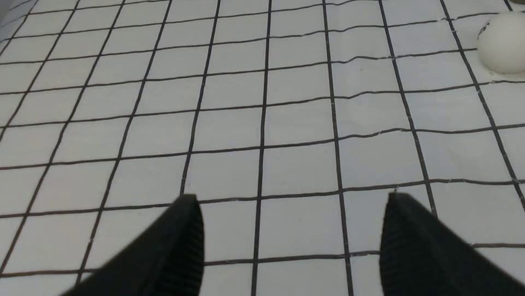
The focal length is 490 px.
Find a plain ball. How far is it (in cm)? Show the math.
Position in the image: (511, 38)
Edges: (510, 11), (510, 73)
Size in the image = 73 - 11 = 62 px
True size ≈ 3.9 cm
Distance from the camera = focal length · true size / size in the image = 490 · 3.9 / 62 = 30.8 cm
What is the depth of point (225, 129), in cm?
32.9
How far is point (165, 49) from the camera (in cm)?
40.3
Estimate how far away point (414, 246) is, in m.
0.094
